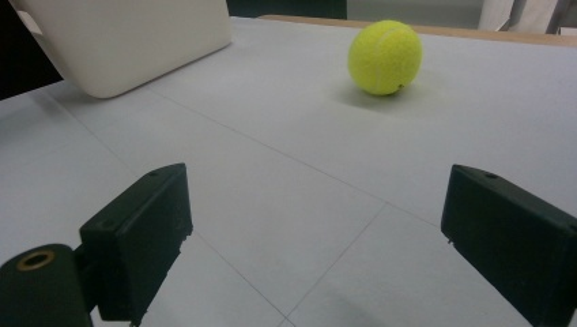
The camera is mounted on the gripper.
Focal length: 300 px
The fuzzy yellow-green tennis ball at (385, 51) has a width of 2.4 in.
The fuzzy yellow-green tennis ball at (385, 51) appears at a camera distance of 9.9 in.
